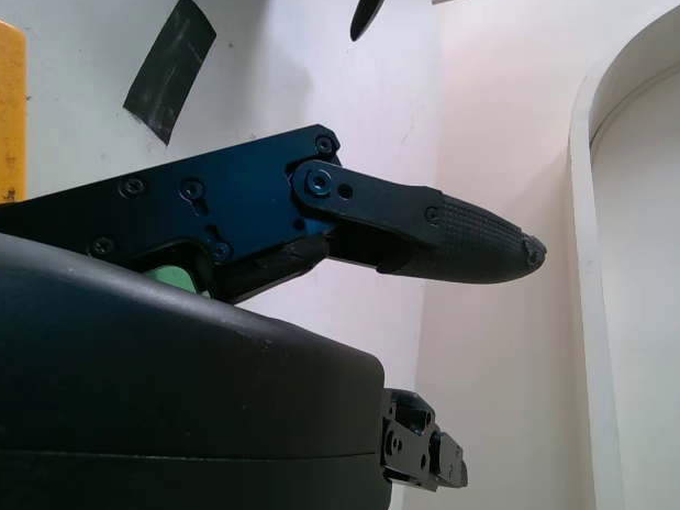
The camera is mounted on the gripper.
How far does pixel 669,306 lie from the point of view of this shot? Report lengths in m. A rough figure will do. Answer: 0.61 m
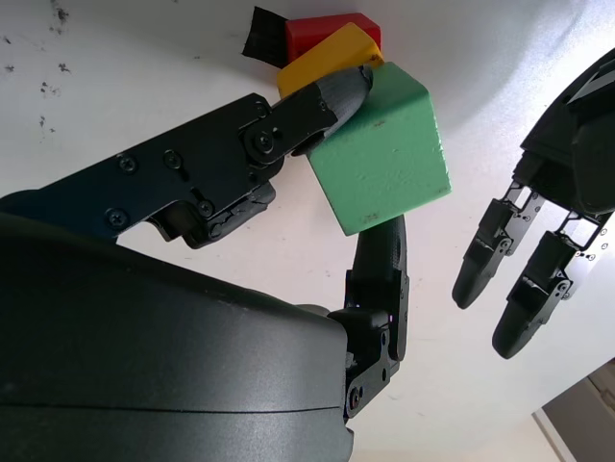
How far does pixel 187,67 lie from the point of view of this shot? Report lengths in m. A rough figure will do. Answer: 0.24 m
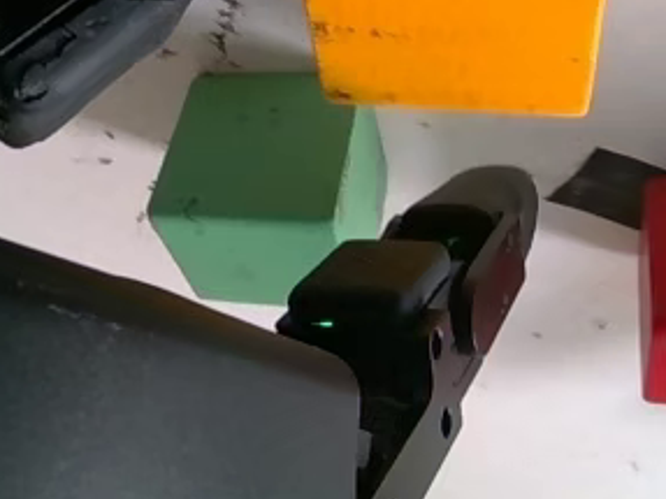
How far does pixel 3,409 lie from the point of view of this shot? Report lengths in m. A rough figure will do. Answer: 0.06 m
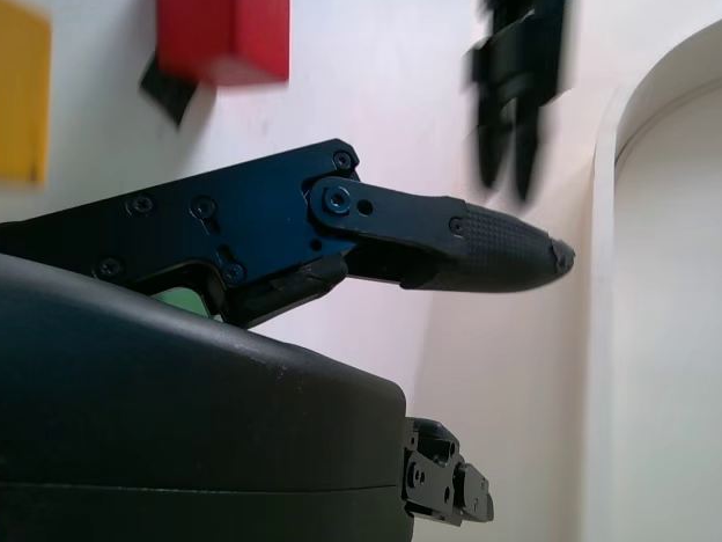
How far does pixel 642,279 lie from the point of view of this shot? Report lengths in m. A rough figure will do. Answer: 0.68 m
